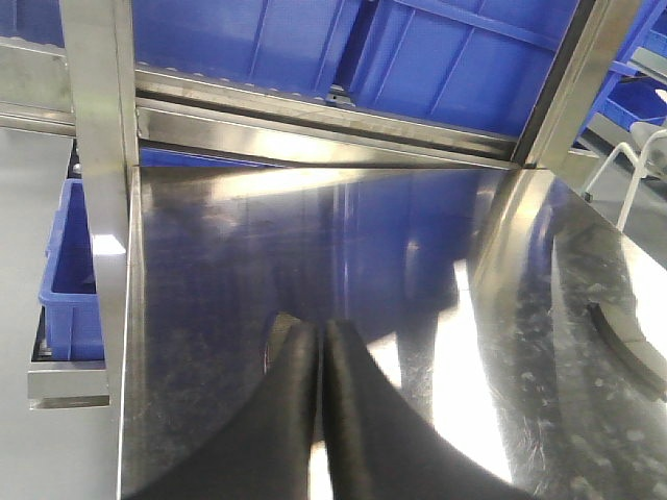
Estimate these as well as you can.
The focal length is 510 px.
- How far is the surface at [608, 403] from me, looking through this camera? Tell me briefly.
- From where the picture was taken, the surface at [608, 403] is about 43 centimeters away.
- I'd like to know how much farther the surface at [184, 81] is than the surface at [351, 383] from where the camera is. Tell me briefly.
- The surface at [184, 81] sits deeper in the scene than the surface at [351, 383], by 54 centimeters.
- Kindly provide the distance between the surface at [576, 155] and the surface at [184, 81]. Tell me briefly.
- The real-world distance between the surface at [576, 155] and the surface at [184, 81] is approximately 65 centimeters.
